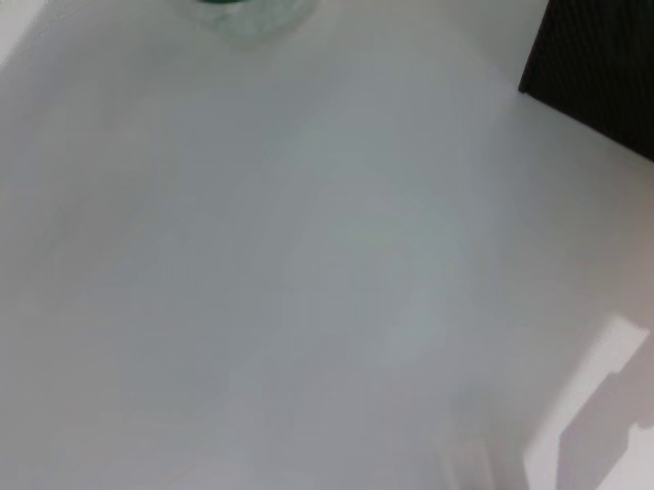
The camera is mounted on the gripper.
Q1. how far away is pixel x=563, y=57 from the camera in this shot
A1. Roughly 19.7 cm.

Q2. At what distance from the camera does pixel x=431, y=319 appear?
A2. Roughly 21.4 cm.

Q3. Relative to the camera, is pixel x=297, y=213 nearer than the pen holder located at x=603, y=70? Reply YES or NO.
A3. NO.

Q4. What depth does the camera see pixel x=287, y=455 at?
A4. Roughly 20.8 cm.

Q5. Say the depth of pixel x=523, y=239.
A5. Roughly 21.7 cm.

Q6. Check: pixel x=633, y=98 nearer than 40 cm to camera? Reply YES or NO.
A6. YES.

